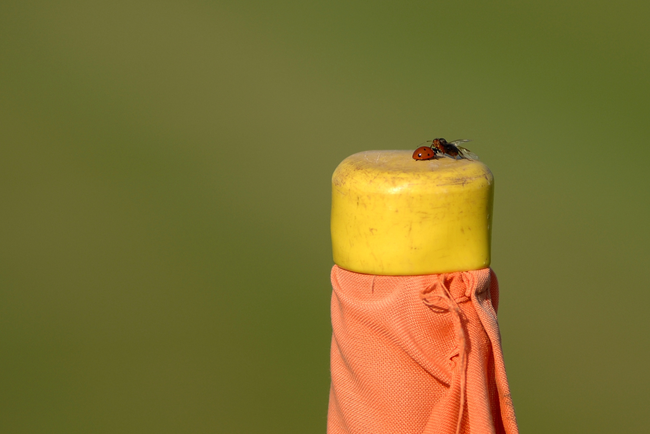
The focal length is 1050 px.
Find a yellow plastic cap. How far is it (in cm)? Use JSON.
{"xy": [411, 214], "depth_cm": 26.0}
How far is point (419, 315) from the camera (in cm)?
26.0
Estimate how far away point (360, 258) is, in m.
0.269
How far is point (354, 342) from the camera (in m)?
0.270
